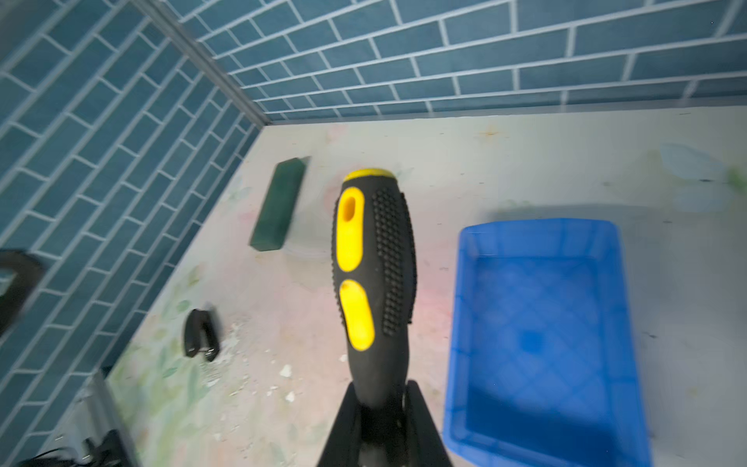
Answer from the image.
How long do you think the dark green block at (273,222) is? Answer in a sentence.
=> I'd guess 19.9 cm.
How far off is the dark green block at (273,222) from the blue bin at (543,394)? Tell me briefly.
=> Just about 47.8 cm.
